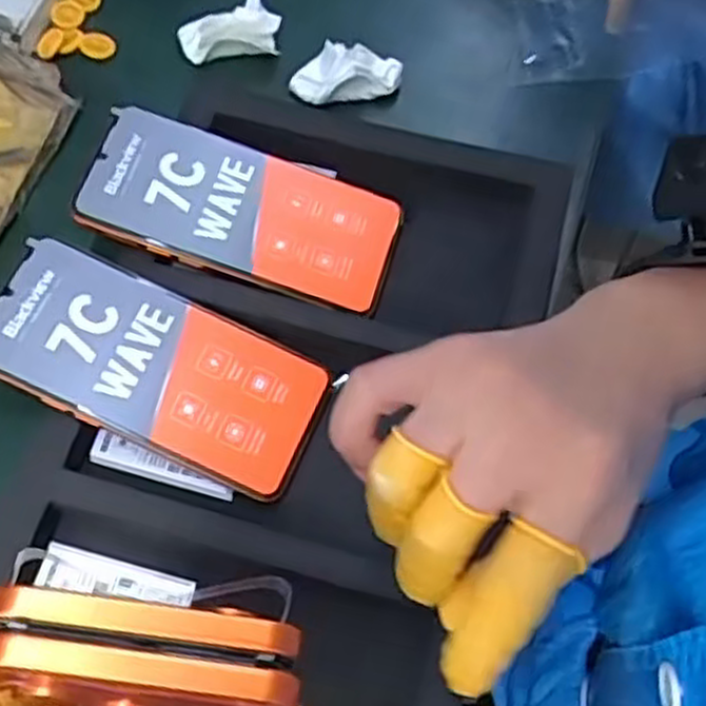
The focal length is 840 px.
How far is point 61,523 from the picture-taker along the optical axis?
39.7 cm

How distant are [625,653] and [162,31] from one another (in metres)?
0.442

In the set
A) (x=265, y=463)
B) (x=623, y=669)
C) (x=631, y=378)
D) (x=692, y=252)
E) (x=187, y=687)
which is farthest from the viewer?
(x=265, y=463)

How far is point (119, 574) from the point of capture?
0.386 m

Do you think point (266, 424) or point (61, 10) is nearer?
point (266, 424)

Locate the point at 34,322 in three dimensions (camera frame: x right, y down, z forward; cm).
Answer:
(-15.4, -1.4, 40.3)

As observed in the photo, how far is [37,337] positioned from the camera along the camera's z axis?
40.0 cm

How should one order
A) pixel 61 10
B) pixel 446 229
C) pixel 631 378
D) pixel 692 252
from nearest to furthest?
pixel 631 378 < pixel 692 252 < pixel 446 229 < pixel 61 10

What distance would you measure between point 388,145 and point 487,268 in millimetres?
87

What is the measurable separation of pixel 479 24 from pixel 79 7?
251mm

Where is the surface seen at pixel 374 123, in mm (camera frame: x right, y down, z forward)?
(12, -129, 477)

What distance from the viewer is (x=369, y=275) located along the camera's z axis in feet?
1.468

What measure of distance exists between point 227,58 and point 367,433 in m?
0.341

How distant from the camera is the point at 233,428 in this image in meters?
0.406

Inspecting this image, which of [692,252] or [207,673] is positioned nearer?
[207,673]

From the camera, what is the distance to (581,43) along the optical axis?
0.528 metres

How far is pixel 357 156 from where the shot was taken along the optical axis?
46.8 cm

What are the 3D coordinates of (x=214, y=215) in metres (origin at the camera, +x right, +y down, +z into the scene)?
(-0.073, -0.073, 0.444)

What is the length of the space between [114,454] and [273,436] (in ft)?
0.264

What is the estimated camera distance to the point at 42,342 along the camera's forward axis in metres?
0.400

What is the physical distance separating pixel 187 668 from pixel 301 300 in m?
0.264

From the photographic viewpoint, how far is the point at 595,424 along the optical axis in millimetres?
243

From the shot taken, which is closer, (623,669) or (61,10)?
(623,669)
